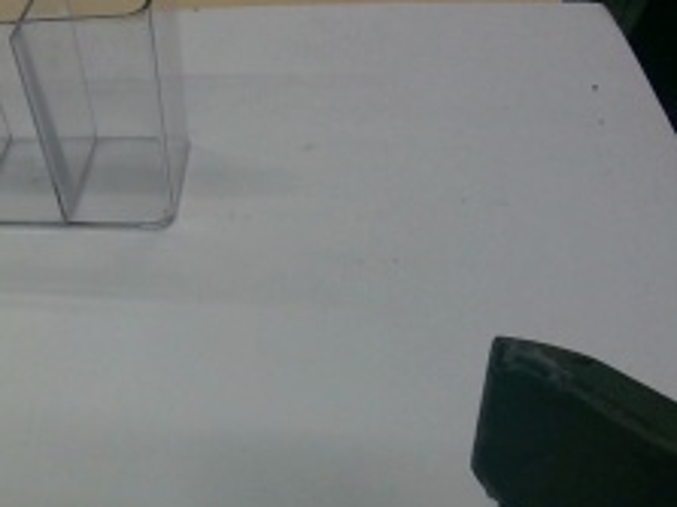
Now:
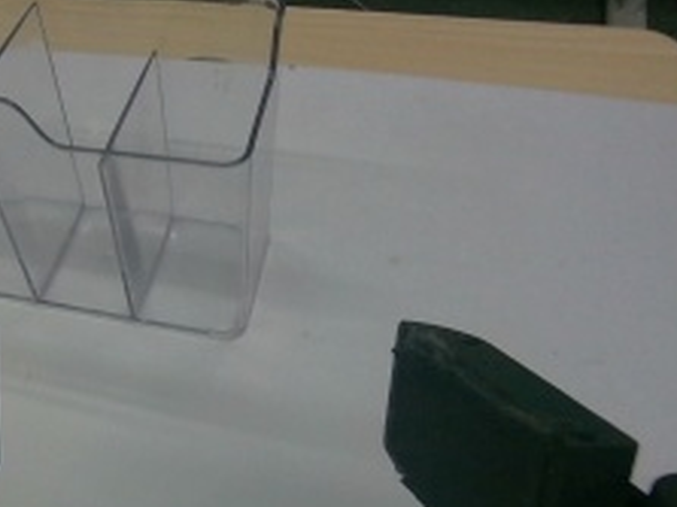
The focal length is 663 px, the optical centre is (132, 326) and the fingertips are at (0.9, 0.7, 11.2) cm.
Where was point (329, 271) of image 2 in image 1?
[249, 164]
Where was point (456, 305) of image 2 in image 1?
[370, 176]
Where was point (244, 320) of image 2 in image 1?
[172, 210]
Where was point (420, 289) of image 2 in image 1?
[335, 167]
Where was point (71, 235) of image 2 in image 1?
[1, 161]
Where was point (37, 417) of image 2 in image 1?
out of view
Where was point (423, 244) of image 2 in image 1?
[334, 131]
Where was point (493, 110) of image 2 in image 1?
[381, 22]
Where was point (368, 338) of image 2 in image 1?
[296, 213]
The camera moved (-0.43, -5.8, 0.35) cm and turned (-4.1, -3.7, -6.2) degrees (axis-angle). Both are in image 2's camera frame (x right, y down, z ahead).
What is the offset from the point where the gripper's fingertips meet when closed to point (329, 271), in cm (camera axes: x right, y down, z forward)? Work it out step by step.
Match in image 1: (249, 164)
Lens distortion: small
With the camera's turn undone = (249, 164) rotated by (4.1, 3.7, 6.2) degrees = (317, 127)
Disparity in y = 127 - 271 = -144 px
Pixels from centre = 127 - 326 = -199 px
Depth = (focal length * move down - pixels from centre * move ahead) / disparity = (663 * (-5.8) - (-199) * 0.35) / (-144) = (-3845.4 - (-69.65)) / (-144) = -3775.75 / (-144) = 26.2 cm
Right of the camera = (x - centre x) * depth / focal length = (329 - 132) * 26.2 / 663 = 7.8 cm
Down from the camera = (y - centre y) * depth / focal length = (271 - 326) * 26.2 / 663 = -2.2 cm
From the fingertips = (right, down, depth) - fingertips = (7.8, -2.2, 26.2) - (0.9, 0.7, 11.2) = (6.9, -2.9, 15.0) cm
Between the fingers? no
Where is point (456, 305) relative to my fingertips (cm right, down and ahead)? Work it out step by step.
Match in image 1: (370, 176)
Lens distortion: small
With the camera's turn undone = (370, 176) rotated by (4.1, 3.7, 6.2) degrees = (443, 151)
Disparity in y = 151 - 305 = -154 px
Pixels from centre = 151 - 326 = -175 px
Depth = (focal length * move down - pixels from centre * move ahead) / disparity = (663 * (-5.8) - (-175) * 0.35) / (-154) = (-3845.4 - (-61.25)) / (-154) = -3784.15 / (-154) = 24.6 cm
Right of the camera = (x - centre x) * depth / focal length = (456 - 132) * 24.6 / 663 = 12.0 cm
Down from the camera = (y - centre y) * depth / focal length = (305 - 326) * 24.6 / 663 = -0.8 cm
From the fingertips = (right, down, depth) - fingertips = (12.0, -0.8, 24.6) - (0.9, 0.7, 11.2) = (11.1, -1.5, 13.4) cm
Between the fingers? no
